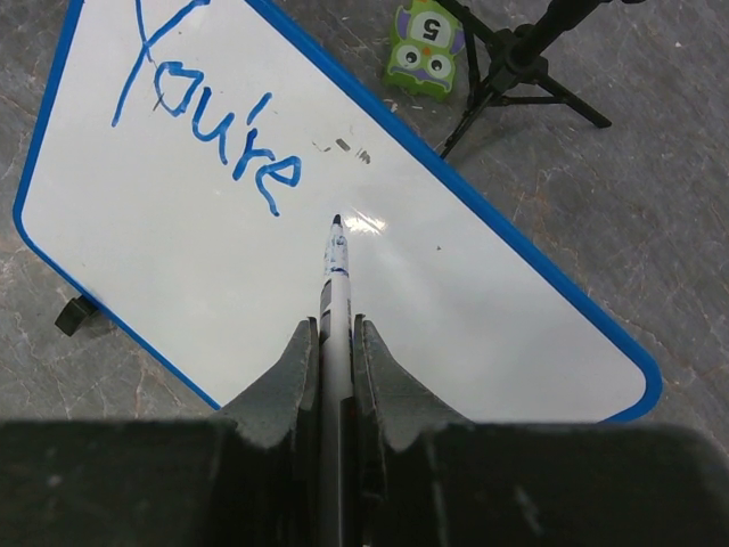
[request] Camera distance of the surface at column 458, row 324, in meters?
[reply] It's roughly 0.222 m from the lens.
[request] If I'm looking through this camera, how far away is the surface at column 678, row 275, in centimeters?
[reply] Depth: 39.5 cm.
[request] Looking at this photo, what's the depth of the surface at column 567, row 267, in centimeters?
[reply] That's 37.9 cm.
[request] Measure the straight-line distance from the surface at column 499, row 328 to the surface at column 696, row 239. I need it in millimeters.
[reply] Just about 280 mm.
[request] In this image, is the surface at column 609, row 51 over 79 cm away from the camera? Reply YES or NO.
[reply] NO.
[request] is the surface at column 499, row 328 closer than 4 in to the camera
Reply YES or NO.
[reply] NO.
